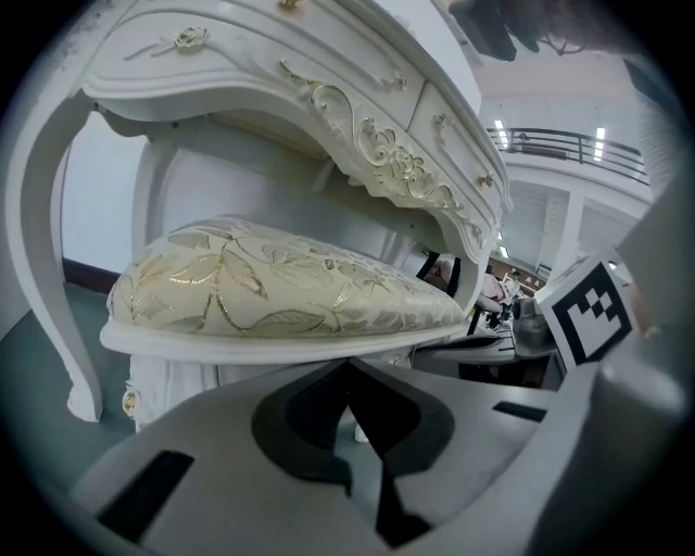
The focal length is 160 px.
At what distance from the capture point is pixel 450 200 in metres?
0.234

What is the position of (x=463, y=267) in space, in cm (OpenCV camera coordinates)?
(36.6, -3.2, 45.6)

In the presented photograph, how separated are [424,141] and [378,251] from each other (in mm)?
539

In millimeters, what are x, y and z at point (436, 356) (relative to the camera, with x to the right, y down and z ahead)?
(81, 72, 131)

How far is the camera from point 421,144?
0.590ft

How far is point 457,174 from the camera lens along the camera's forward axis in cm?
22.4

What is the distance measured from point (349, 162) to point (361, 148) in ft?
0.064

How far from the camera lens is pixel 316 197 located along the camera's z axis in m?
0.472

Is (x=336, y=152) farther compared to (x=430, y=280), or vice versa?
(x=430, y=280)

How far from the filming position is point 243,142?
31.1cm

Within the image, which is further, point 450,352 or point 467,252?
point 467,252

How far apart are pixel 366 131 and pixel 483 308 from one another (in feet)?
2.186

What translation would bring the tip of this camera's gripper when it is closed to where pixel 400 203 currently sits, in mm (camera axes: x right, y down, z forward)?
(67, -160, 107)

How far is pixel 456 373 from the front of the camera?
0.358ft

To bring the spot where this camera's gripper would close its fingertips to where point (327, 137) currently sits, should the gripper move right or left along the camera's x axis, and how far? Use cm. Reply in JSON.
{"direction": "left", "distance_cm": 2.8}

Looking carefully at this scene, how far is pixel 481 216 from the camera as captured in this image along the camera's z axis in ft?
0.933

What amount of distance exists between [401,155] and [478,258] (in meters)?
0.325

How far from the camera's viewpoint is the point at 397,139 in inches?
6.21

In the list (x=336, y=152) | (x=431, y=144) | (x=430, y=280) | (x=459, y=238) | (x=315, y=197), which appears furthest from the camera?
(x=430, y=280)

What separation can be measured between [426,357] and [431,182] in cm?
23.1

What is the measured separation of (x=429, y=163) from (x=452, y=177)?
0.213 feet

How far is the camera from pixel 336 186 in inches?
17.71

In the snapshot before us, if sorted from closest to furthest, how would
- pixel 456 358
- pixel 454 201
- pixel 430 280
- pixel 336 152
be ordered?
pixel 456 358, pixel 336 152, pixel 454 201, pixel 430 280

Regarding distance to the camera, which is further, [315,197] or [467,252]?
[315,197]

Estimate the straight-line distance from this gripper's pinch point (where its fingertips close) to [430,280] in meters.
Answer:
0.720

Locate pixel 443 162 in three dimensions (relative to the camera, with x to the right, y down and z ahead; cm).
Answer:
(15.1, -18.2, 20.5)
